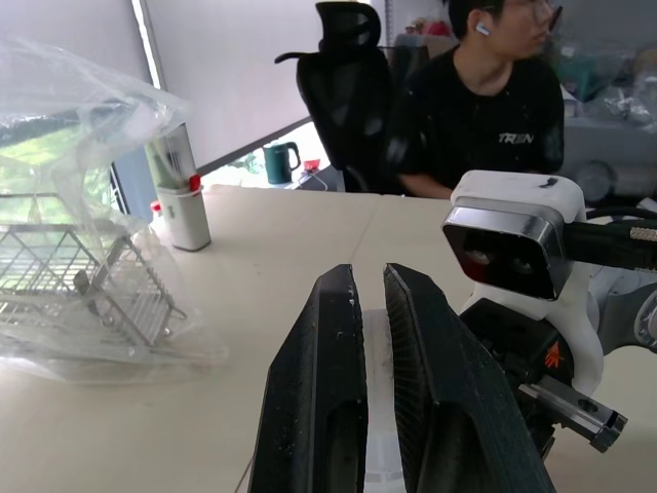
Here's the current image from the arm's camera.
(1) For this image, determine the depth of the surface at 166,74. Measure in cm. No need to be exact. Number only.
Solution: 106
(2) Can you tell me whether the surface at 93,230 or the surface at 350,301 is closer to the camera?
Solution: surface at 350,301
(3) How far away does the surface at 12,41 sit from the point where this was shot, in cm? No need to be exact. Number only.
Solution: 32
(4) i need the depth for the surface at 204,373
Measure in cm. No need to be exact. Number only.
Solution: 41
